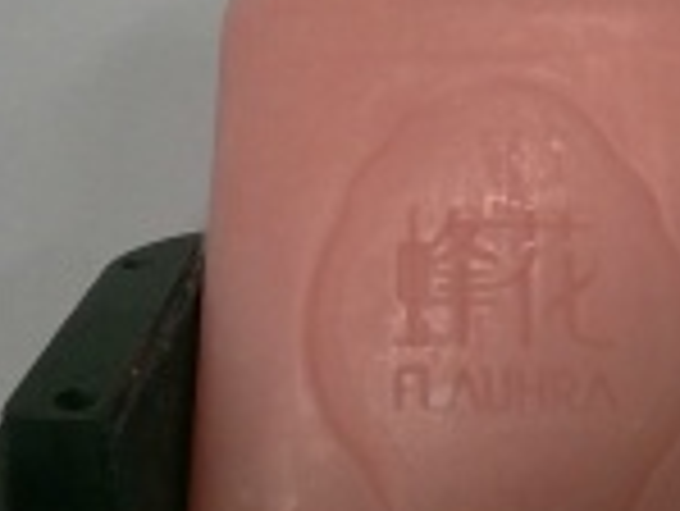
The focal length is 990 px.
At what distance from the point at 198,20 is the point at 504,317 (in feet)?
0.236

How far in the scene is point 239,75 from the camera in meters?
0.087

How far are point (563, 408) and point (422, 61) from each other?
0.031 m

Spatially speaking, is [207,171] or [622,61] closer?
[622,61]

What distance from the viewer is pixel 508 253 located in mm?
79

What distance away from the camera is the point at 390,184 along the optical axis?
8.1 centimetres

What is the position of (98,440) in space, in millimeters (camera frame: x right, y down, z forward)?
(-16, 12, 67)

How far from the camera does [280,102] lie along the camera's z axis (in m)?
0.085

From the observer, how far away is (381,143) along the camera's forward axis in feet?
0.271

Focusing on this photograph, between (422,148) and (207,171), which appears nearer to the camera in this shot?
(422,148)

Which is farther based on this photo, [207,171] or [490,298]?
[207,171]

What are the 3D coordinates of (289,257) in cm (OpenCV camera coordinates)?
(-0.4, 0.0, 8.1)

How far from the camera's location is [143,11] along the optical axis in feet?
0.434

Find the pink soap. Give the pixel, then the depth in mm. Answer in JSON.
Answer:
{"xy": [499, 367], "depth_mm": 77}

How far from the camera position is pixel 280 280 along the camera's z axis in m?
0.081

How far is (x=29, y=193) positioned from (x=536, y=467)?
0.252ft

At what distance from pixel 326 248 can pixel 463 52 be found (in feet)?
0.069

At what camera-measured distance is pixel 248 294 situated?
81mm
